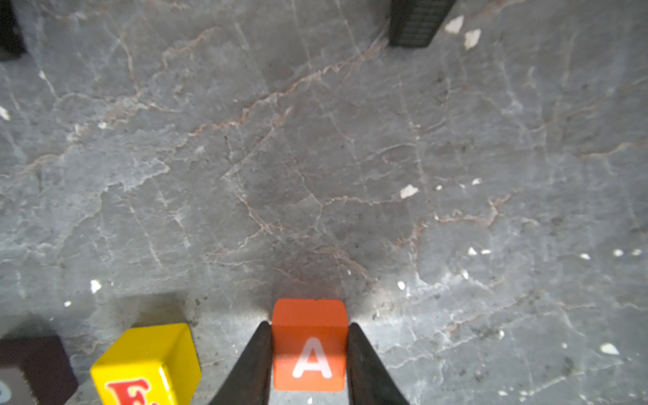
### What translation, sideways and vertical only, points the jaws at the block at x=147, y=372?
left 0.063 metres and down 0.004 metres

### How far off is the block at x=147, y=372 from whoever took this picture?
0.085 metres

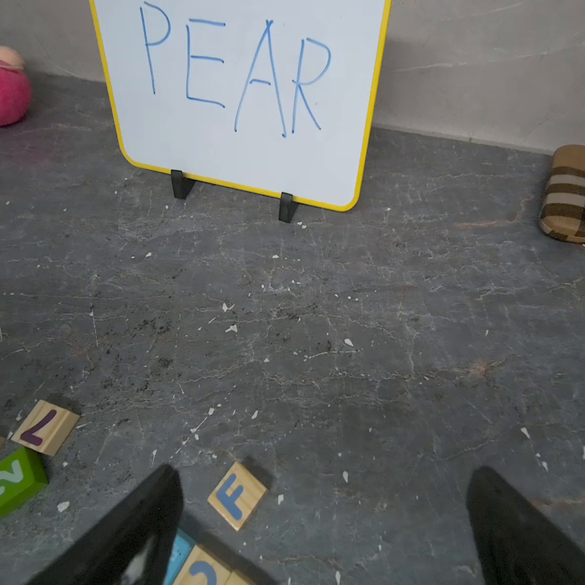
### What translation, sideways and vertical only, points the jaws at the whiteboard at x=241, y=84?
left 0.094 metres and up 0.116 metres

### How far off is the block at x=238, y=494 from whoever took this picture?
0.231 metres

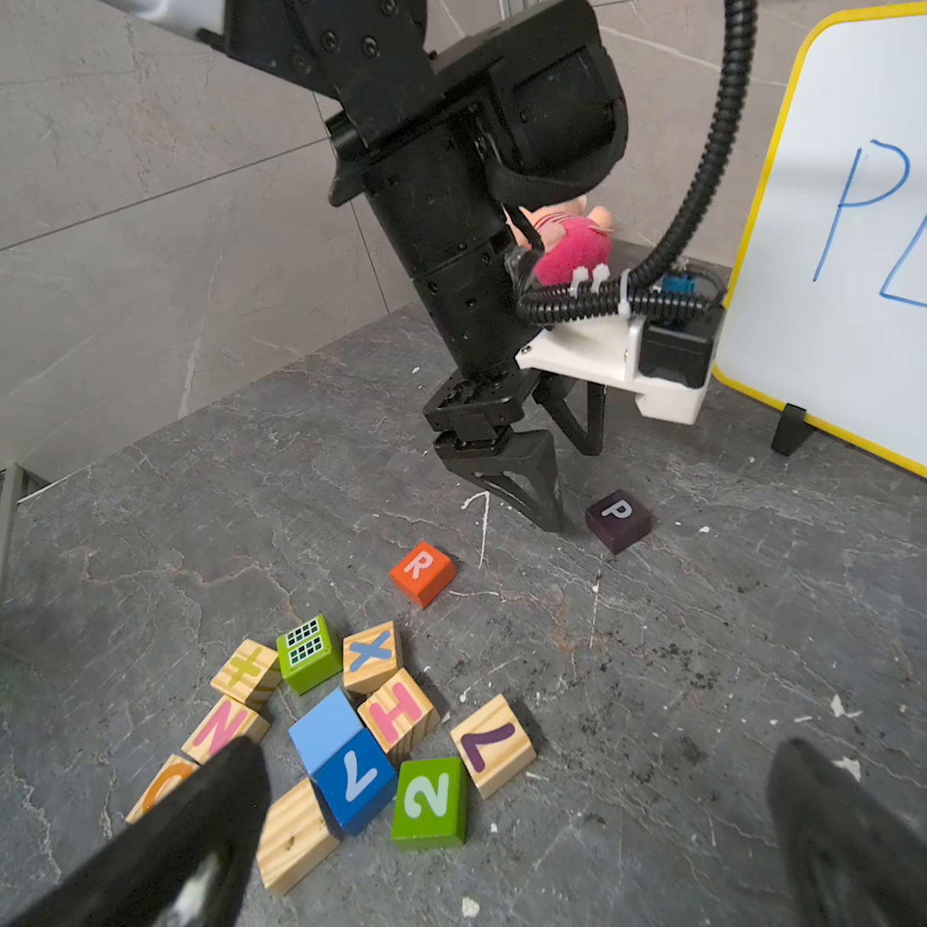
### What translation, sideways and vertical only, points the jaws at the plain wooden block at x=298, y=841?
left 0.101 metres and down 0.152 metres

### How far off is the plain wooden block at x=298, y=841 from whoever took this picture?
0.227 metres

